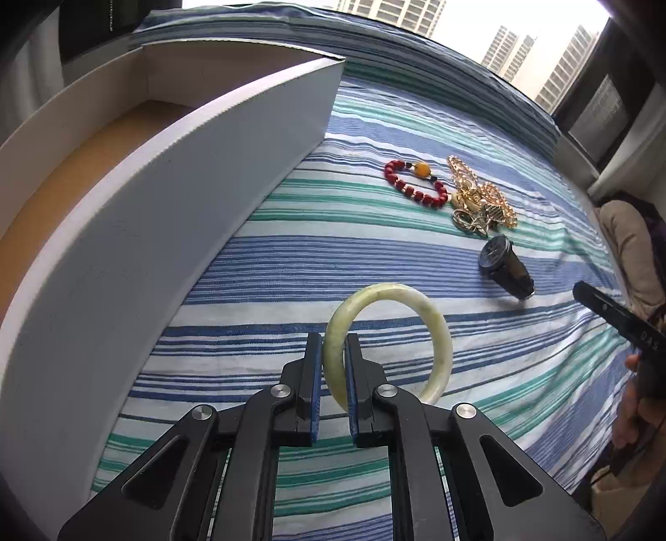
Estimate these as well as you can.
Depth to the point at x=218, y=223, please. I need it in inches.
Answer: 5.8 in, roughly.
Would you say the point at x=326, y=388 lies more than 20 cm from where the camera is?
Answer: no
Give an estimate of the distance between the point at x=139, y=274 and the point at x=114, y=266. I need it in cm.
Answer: They're about 2.0 cm apart.
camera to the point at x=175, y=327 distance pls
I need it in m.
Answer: Approximately 0.138 m.
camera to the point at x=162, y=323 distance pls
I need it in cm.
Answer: The depth is 13.1 cm.
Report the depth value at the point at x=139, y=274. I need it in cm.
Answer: That's 9.5 cm.
